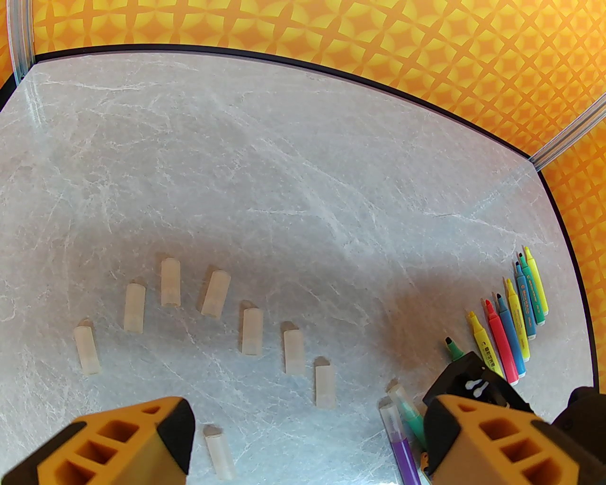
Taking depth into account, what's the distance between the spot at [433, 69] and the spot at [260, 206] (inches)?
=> Straight line: 16.7 inches.
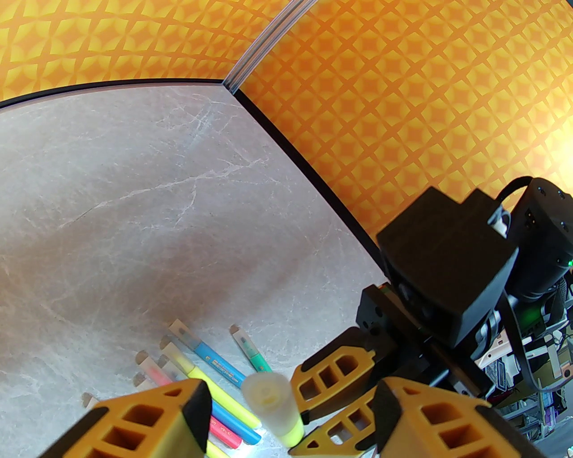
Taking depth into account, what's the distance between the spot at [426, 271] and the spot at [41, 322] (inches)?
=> Straight line: 11.7 inches.
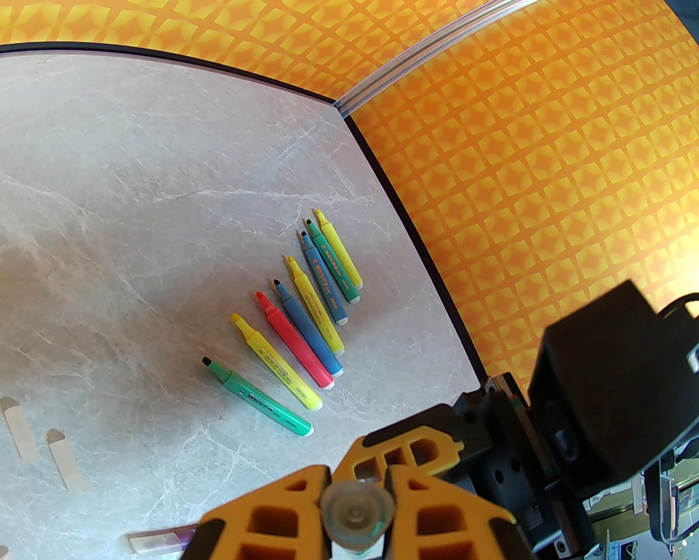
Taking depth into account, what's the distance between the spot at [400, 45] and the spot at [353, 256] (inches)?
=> Straight line: 19.9 inches.
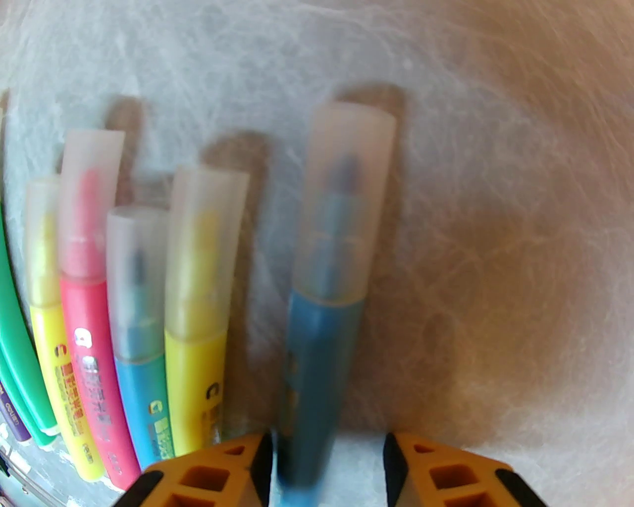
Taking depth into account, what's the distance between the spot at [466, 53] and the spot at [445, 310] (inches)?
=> Straight line: 2.4 inches.
